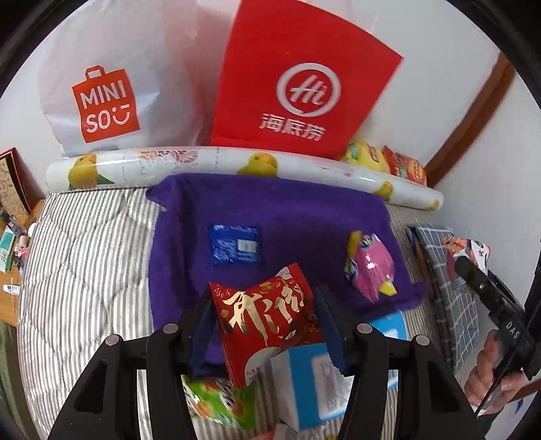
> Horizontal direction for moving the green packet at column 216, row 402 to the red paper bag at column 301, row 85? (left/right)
right
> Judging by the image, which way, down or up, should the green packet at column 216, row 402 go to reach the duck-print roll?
up
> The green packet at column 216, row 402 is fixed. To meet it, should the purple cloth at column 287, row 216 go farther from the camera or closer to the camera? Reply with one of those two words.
closer
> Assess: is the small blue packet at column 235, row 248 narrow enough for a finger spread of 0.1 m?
yes
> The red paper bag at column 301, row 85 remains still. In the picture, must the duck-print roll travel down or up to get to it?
up
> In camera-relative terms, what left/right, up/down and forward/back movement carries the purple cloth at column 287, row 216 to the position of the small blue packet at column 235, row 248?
0.063 m to the left, 0.041 m down and 0.065 m back
